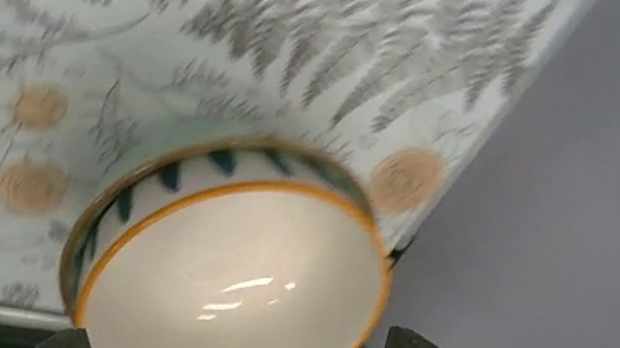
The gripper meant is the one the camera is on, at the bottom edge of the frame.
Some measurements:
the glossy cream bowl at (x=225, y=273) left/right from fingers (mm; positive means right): -6
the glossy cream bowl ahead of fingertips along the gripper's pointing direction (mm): 87
